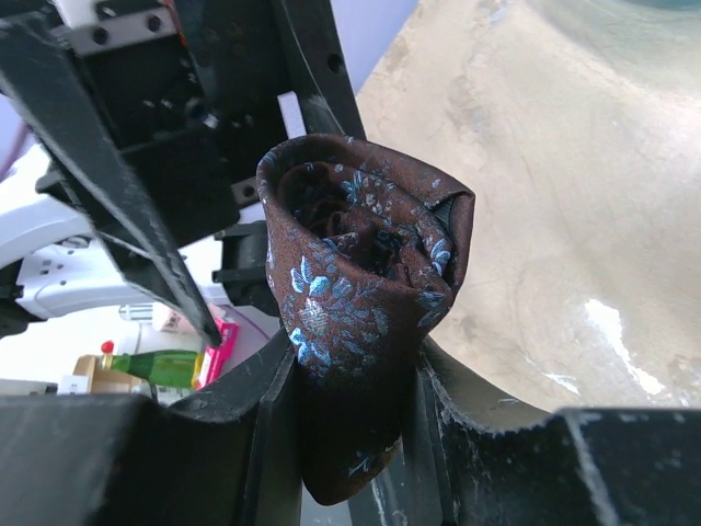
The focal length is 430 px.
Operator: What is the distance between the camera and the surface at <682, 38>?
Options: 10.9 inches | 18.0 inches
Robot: 10.9 inches
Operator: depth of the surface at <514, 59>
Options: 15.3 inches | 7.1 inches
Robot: 15.3 inches
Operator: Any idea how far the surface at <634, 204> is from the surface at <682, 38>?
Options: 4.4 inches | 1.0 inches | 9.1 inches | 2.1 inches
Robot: 4.4 inches
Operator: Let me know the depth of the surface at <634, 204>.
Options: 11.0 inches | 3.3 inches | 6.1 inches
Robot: 11.0 inches
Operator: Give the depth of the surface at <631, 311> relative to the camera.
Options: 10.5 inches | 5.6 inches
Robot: 10.5 inches
